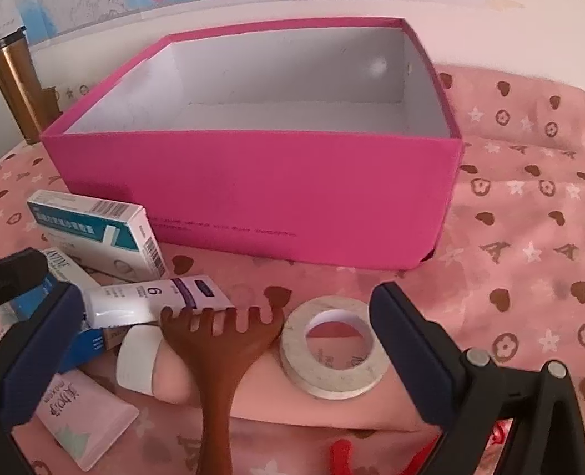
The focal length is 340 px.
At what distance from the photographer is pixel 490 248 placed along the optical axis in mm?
228

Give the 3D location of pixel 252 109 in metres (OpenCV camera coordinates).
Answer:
(-0.047, -0.158, 0.400)

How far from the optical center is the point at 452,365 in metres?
0.07

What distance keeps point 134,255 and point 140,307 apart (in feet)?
0.15

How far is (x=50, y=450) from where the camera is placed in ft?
0.45

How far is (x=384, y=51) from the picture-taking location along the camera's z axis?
33.0 centimetres

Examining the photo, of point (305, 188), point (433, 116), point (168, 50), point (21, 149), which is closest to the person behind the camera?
point (305, 188)

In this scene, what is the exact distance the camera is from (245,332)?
0.16m

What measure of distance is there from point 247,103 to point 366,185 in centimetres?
28.9

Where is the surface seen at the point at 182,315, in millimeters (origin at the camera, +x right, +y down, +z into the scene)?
(-56, 42, 170)

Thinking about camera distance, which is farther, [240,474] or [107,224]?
[107,224]

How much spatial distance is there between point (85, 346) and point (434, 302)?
0.712 feet

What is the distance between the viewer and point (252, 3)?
34.8 centimetres

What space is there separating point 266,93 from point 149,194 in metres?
0.24

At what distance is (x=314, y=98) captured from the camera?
39.2 centimetres

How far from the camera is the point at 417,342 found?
86mm

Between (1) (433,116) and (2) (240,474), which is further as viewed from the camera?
(1) (433,116)

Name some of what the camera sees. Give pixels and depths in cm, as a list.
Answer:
- long peach-coloured tube (260, 387): 15.9 cm
- brown wooden rake-shaped scratcher (218, 401): 14.6 cm
